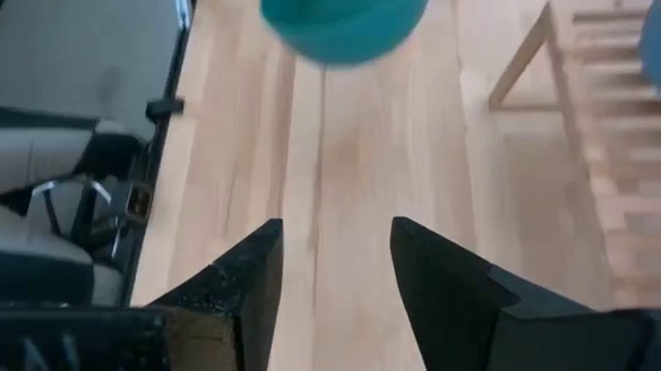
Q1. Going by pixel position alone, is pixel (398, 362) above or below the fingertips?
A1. Below.

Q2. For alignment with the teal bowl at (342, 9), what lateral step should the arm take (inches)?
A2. 1.1 inches to the right.

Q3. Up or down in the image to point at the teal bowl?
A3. Up.

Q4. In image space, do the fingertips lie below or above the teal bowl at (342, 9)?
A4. Below.

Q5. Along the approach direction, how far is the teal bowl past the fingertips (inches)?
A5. 10.5 inches.

